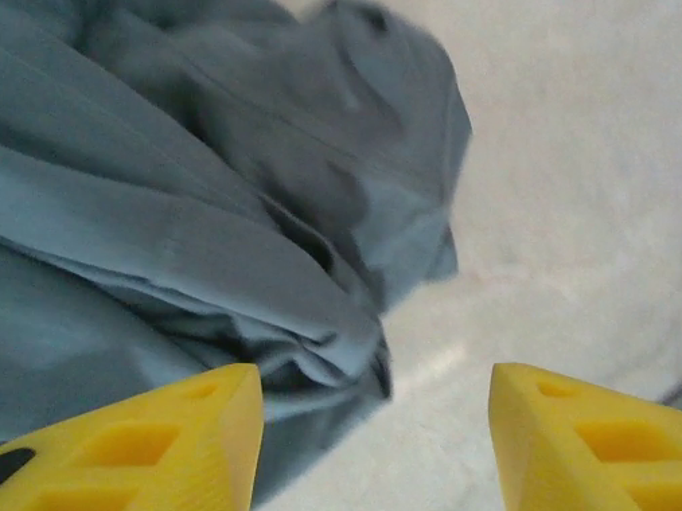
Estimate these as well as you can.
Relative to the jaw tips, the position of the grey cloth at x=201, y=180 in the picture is higher.
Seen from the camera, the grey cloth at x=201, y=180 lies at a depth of 21.6 cm.
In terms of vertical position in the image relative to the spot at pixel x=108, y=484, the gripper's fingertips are further up.
